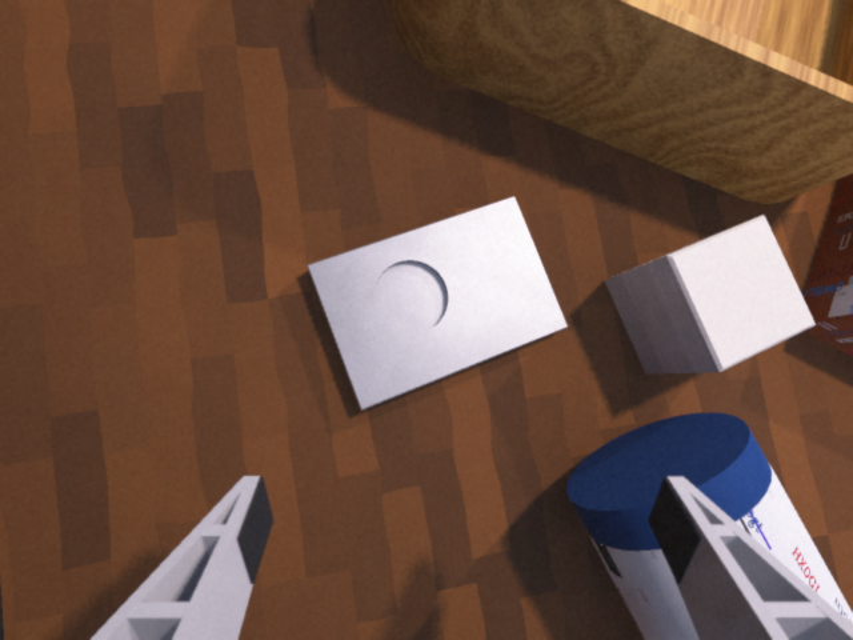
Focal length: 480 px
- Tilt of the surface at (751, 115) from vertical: 0 deg
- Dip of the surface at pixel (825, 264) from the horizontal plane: 90 deg
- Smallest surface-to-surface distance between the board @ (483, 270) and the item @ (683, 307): 3.0 cm
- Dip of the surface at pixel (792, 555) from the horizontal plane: 17 deg
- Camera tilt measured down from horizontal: 78 deg
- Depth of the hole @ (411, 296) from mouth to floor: 0.4 cm
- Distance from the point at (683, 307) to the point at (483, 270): 8.0 cm
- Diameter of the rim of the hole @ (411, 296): 3.2 cm
